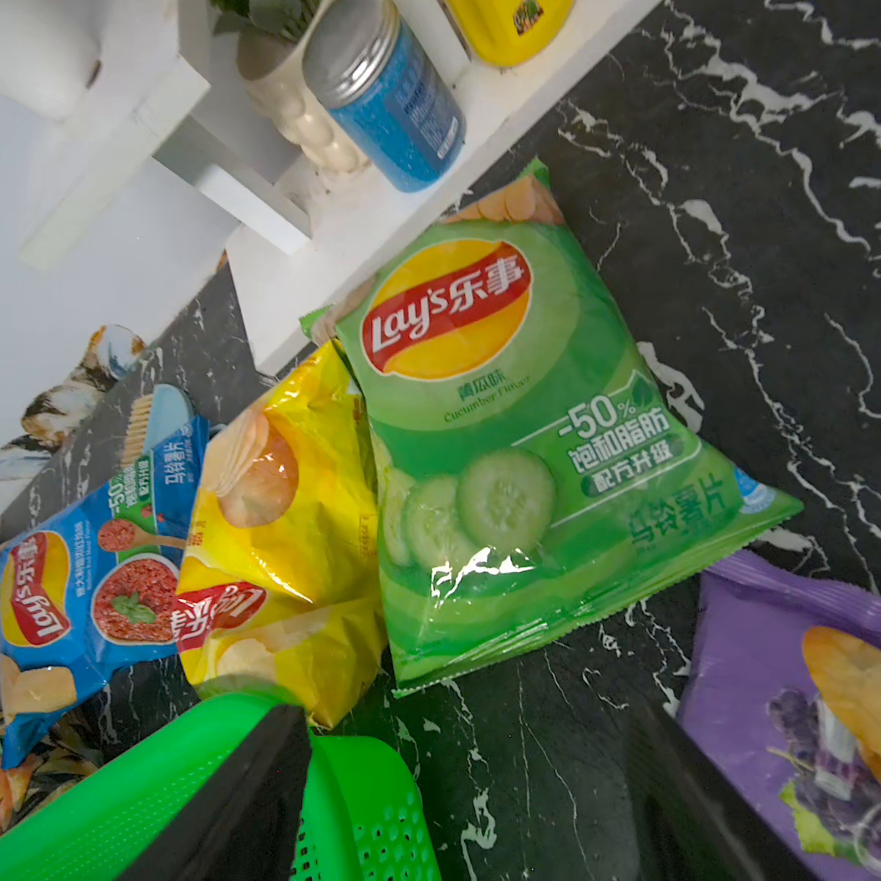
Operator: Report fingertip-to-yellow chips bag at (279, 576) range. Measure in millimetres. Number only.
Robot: 180
